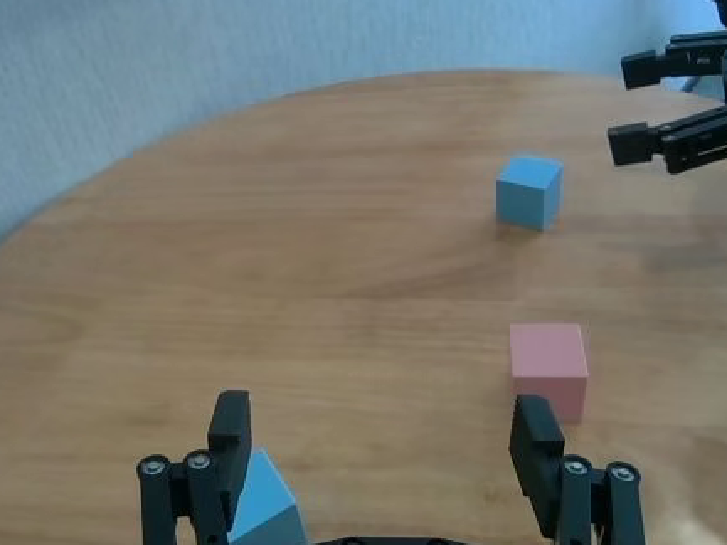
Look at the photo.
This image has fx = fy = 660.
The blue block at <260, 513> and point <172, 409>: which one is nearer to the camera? The blue block at <260, 513> is nearer.
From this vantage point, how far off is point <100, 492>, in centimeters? Roughly 29 centimeters.
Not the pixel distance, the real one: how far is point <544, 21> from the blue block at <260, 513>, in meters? approx 1.06 meters
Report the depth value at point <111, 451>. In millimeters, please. Roughly 304 millimeters.
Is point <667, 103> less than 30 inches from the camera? yes
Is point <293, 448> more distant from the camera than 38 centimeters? no
